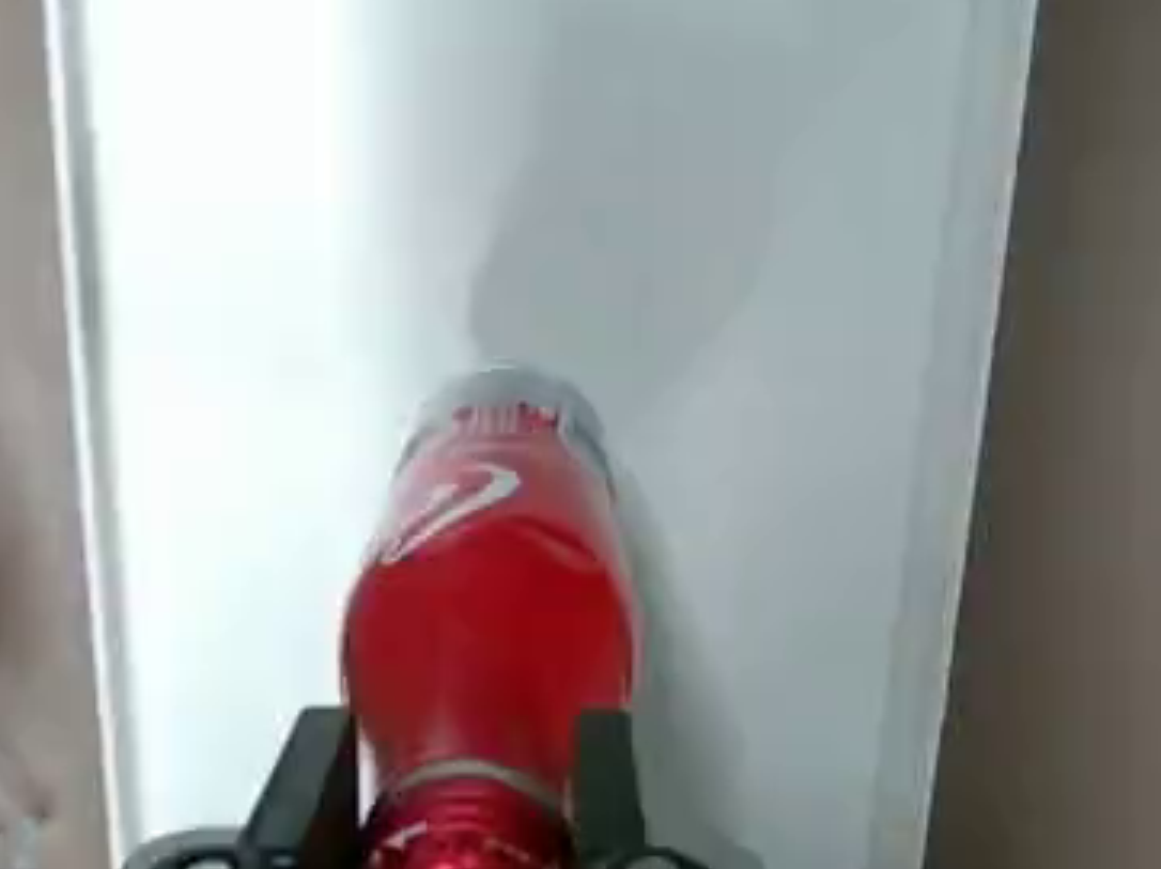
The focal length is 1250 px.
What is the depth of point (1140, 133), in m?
0.370
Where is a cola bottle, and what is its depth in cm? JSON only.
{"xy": [489, 565], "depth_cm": 20.6}
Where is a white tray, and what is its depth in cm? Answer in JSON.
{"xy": [787, 229], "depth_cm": 37.2}
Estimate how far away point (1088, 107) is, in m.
0.367
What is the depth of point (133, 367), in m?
0.371
